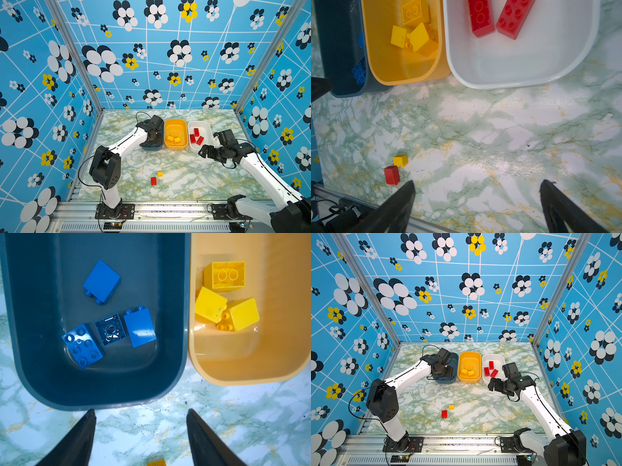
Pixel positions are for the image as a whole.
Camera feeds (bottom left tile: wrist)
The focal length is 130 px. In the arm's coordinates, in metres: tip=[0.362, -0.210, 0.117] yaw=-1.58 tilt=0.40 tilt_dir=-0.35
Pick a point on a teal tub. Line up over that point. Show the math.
Teal tub: at (30, 334)
Spot straight below the gripper: (129, 372)
Gap right in the picture ≈ -0.101 m
Gap up in the picture ≈ 0.055 m
Picture right, in the arm's axes = (cos(yaw), sin(yaw)) = (cos(-1.58), sin(-1.58)) = (-0.009, -1.000)
Picture up, in the arm's axes = (-sin(yaw), cos(yaw)) = (1.000, -0.009)
Move = gap right × picture right + gap up × picture up = -0.101 × (-0.009, -1.000) + 0.055 × (1.000, -0.009) = (0.056, 0.101) m
New position = tip + move = (0.362, -0.210) + (0.056, 0.101) = (0.418, -0.109) m
Distance to move = √(0.056² + 0.101²) = 0.115 m
Lined up already (within 0.02 m)? 0.115 ≥ 0.02, so no
